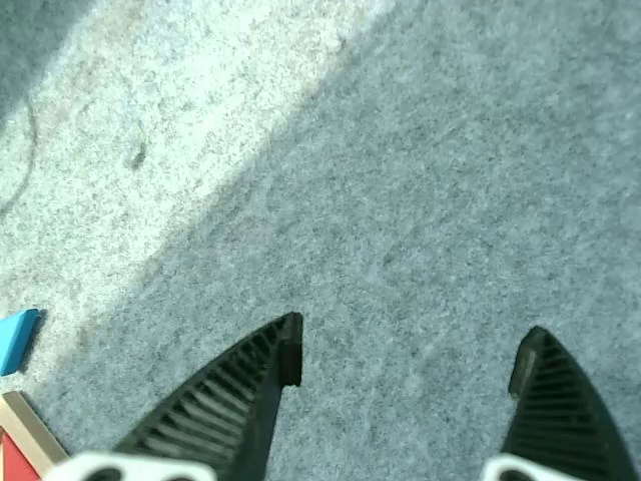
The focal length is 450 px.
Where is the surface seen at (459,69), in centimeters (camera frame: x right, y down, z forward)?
(4.9, -6.6, 17.5)

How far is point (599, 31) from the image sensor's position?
16.4 centimetres

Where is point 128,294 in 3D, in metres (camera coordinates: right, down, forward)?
(-0.092, 0.024, 0.205)

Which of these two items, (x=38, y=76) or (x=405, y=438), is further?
(x=38, y=76)

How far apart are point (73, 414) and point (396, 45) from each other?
21.7 cm

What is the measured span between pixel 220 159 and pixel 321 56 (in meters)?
0.061

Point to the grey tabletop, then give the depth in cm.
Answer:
[451,150], 17.5 cm

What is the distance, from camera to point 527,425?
8.8 cm

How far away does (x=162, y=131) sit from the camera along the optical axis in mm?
203

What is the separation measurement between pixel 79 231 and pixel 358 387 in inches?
5.74

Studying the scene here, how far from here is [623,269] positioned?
0.529ft

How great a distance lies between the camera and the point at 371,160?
18.2 centimetres

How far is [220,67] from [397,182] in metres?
0.093

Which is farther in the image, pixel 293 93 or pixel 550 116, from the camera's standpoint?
pixel 293 93

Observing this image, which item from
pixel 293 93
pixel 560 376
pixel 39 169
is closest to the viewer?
pixel 560 376

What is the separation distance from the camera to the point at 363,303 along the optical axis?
0.596 ft

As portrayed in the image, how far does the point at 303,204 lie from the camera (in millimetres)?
188

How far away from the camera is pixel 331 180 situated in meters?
0.185
